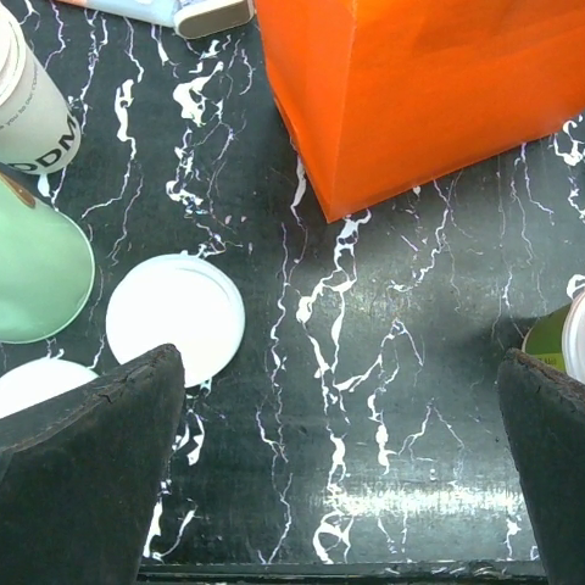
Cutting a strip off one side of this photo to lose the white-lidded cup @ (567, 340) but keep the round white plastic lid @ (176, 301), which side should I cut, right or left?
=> right
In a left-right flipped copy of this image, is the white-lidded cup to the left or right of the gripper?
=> left
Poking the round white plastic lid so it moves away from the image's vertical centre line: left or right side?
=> right
